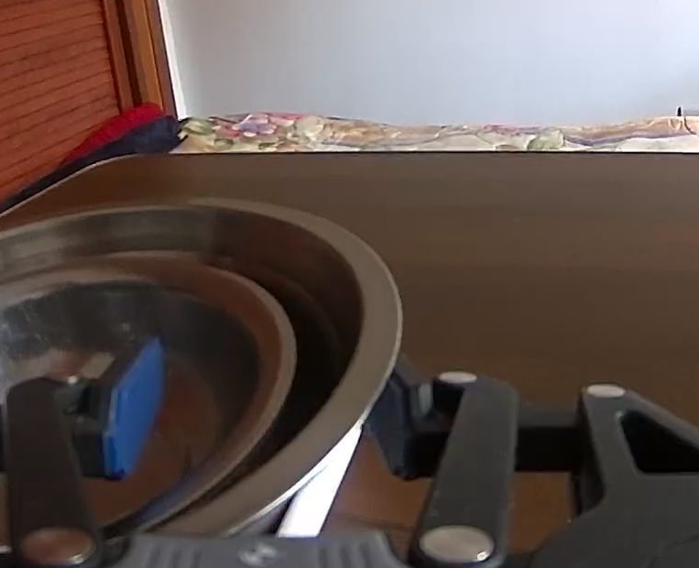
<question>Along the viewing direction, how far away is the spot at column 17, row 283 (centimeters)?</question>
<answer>17.3</answer>
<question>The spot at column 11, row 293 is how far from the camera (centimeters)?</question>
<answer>17.2</answer>
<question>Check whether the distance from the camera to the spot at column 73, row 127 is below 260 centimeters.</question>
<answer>Yes</answer>
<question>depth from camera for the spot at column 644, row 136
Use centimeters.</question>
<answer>117.7</answer>
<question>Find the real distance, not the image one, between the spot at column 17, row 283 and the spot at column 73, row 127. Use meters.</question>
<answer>1.146</answer>
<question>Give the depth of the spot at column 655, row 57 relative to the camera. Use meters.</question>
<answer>1.778</answer>
